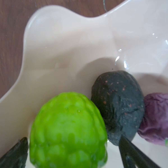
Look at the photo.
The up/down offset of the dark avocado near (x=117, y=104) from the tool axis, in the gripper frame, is 27 mm up.
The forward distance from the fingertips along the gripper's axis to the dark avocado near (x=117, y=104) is 19 mm.
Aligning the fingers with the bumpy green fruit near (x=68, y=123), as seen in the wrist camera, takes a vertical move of 28 mm up.
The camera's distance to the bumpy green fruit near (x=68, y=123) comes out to 77 mm.
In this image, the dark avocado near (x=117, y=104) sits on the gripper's right.
